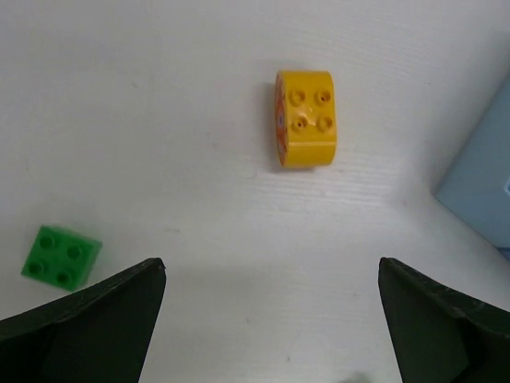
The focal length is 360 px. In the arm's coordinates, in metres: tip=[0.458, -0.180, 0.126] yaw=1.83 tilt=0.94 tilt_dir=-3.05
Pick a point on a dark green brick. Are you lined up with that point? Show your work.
Dark green brick: at (62, 257)
Where the gripper would land if lowered straight down: (242, 254)
Error right in the picture ≈ -0.109 m
Error up in the picture ≈ 0.001 m
Picture right, in the arm's axes = (cos(yaw), sin(yaw)) = (cos(1.83), sin(1.83)) = (-0.256, 0.967)
Picture up, in the arm's axes = (-sin(yaw), cos(yaw)) = (-0.967, -0.256)
Move = error right * picture right + error up * picture up = -0.109 * (-0.256, 0.967) + 0.001 * (-0.967, -0.256) = (0.027, -0.106) m
Target = tip + move = (0.458, -0.180) + (0.027, -0.106) = (0.485, -0.286) m
Distance to move = sqrt(0.027^2 + (-0.106)^2) = 0.109 m
Lined up (within 0.02 m)? 0.109 >= 0.02, so no
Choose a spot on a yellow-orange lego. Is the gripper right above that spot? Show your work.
Yellow-orange lego: at (303, 92)
Where the gripper would land if lowered straight down: (242, 254)
Error right in the picture ≈ 0.034 m
Error up in the picture ≈ 0.101 m
Picture right, in the arm's axes = (cos(yaw), sin(yaw)) = (cos(1.83), sin(1.83)) = (-0.256, 0.967)
Picture up, in the arm's axes = (-sin(yaw), cos(yaw)) = (-0.967, -0.256)
Move = error right * picture right + error up * picture up = 0.034 * (-0.256, 0.967) + 0.101 * (-0.967, -0.256) = (-0.106, 0.007) m
Target = tip + move = (0.458, -0.180) + (-0.106, 0.007) = (0.352, -0.173) m
Distance to move = sqrt((-0.106)^2 + 0.007^2) = 0.106 m
Lined up (within 0.02 m)? 0.106 >= 0.02, so no
